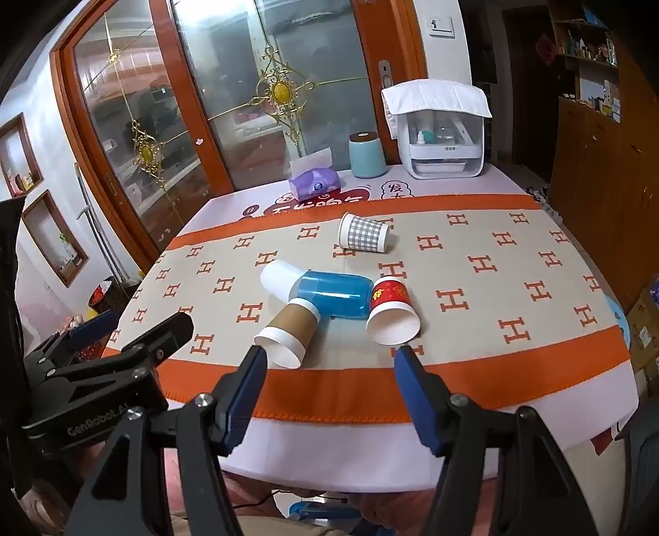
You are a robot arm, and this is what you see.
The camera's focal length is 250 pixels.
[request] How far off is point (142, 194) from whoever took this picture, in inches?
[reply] 45.7 inches
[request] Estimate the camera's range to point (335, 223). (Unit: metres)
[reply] 0.581 metres
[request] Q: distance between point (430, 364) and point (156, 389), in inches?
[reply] 12.2 inches
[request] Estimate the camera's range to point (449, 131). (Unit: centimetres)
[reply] 55.9 centimetres
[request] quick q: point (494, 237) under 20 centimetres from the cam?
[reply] no
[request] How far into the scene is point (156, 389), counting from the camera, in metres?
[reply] 0.082 metres
